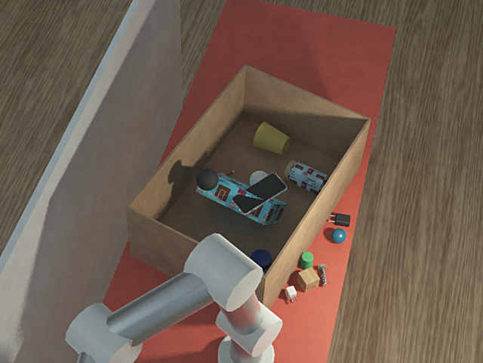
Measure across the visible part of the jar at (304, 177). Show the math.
True size: about 6.2 cm
Edges: (300, 187), (310, 167)
Size in pixels = sqrt((310 - 300)^2 + (187 - 167)^2) = 22 px
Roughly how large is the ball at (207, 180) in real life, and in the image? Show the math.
True size: about 5.7 cm
Edges: (207, 168), (207, 190)
Size in pixels = 190 - 168 = 22 px
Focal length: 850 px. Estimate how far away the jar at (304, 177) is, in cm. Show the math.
Depth = focal length * true size / size in pixels = 850 * 6.2 / 22 = 239.5 cm
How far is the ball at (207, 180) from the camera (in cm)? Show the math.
Depth = focal length * true size / size in pixels = 850 * 5.7 / 22 = 220.2 cm
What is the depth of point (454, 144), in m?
3.47
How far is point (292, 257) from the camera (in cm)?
218.3
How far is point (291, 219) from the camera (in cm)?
238.4
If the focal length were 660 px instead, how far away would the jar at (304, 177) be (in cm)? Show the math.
Depth = focal length * true size / size in pixels = 660 * 6.2 / 22 = 186.0 cm
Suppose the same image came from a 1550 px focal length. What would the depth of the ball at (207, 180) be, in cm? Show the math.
Depth = focal length * true size / size in pixels = 1550 * 5.7 / 22 = 401.6 cm
